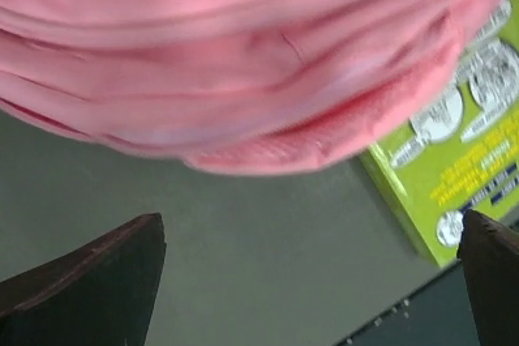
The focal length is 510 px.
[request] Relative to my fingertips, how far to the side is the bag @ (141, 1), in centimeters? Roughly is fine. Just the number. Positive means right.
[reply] -6
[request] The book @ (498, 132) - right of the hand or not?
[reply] Yes.
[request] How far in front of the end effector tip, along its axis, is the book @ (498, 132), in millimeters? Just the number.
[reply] 137
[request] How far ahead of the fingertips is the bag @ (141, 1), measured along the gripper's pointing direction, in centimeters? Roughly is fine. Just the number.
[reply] 7
